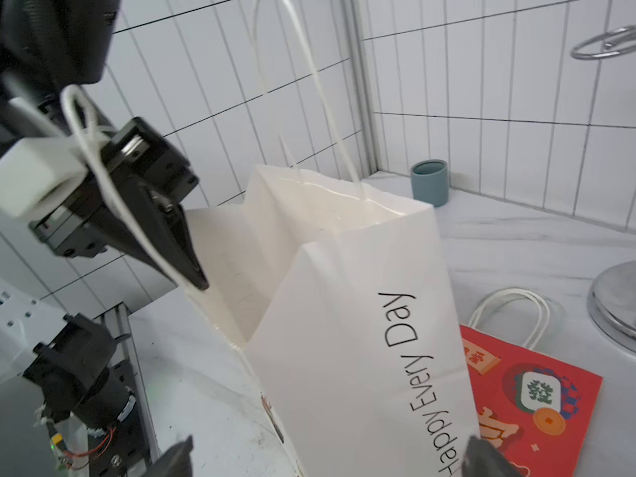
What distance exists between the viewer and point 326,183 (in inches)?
9.89

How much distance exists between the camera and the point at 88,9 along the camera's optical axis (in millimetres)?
227

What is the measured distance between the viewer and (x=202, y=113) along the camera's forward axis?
72.1 cm

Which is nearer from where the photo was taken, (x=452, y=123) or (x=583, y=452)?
(x=583, y=452)

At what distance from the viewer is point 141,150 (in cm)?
24.1

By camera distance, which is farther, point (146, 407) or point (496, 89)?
point (496, 89)

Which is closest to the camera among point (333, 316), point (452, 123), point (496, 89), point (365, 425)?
point (333, 316)

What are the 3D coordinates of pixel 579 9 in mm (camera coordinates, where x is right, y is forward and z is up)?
(360, 484, 290)

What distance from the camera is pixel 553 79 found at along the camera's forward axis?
0.54 m

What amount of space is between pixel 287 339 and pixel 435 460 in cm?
16.9

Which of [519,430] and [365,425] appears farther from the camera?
[519,430]

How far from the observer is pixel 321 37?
0.81m

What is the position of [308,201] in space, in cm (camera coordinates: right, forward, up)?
(-0.7, 26.9, 2.6)

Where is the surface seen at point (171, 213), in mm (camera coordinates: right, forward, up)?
(-104, 248, 15)

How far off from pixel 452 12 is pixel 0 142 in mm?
693

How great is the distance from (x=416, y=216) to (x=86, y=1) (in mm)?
233

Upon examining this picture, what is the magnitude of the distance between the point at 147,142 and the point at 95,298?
60.5 cm

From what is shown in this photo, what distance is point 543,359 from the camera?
363 mm

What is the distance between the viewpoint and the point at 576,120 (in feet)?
1.77

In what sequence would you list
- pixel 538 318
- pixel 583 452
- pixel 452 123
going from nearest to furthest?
pixel 583 452, pixel 538 318, pixel 452 123

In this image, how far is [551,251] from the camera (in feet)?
1.67

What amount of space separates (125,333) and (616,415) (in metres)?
0.72

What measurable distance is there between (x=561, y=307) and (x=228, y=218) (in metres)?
0.42
